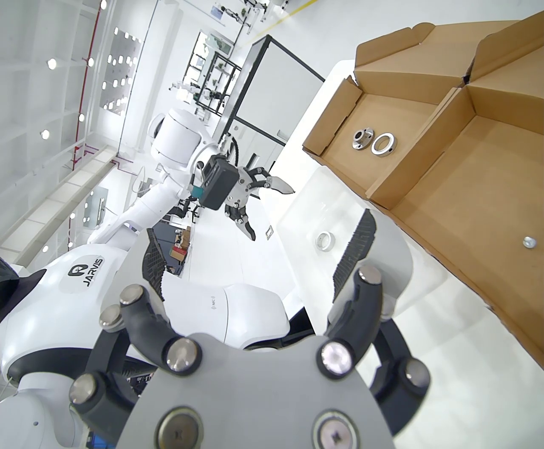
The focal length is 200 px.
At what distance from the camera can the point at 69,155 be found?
502.1 centimetres

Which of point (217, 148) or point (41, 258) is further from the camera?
point (41, 258)

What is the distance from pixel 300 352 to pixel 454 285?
339 millimetres

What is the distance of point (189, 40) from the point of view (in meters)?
4.95

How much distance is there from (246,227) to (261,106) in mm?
808

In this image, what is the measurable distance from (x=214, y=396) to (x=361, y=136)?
0.57 meters

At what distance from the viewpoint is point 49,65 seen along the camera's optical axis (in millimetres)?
3473

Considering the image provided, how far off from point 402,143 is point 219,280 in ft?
9.85

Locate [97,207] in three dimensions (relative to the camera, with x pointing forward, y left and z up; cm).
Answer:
(558.5, 447.6, 29.0)

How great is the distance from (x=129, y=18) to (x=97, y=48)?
1.06 m

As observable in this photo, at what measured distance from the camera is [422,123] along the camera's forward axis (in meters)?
0.37

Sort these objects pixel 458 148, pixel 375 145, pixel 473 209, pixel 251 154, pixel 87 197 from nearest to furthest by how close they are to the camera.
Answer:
pixel 473 209
pixel 458 148
pixel 375 145
pixel 251 154
pixel 87 197

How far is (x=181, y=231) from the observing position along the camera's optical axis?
5.19 m

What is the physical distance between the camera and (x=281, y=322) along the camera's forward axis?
1.873 feet

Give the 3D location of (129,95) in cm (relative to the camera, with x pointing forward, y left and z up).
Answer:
(534.6, 347.9, 329.1)

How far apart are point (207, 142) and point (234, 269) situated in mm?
2514

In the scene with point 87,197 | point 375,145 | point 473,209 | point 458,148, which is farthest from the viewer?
point 87,197

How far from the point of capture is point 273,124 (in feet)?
3.42

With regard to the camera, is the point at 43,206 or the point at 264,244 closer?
the point at 264,244

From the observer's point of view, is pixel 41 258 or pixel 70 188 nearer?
pixel 41 258

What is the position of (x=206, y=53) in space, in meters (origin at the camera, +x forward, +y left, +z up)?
(5.128, 1.355, 4.274)

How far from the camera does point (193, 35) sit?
491.1 cm

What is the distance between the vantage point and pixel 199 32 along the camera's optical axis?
489.4cm
